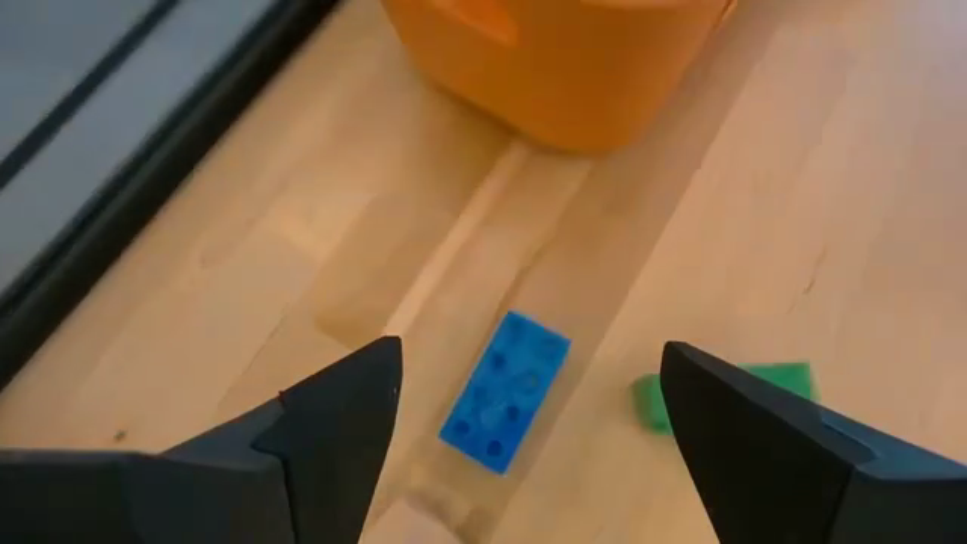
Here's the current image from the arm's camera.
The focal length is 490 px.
Measured sideways from the fingers, the position of the green block at <787, 375> is 12 centimeters to the right.
The gripper's remaining advance to be level with the green block at <787, 375> is 8 centimeters.
In the camera picture, the jaws need to travel toward the green block at <787, 375> by going down.
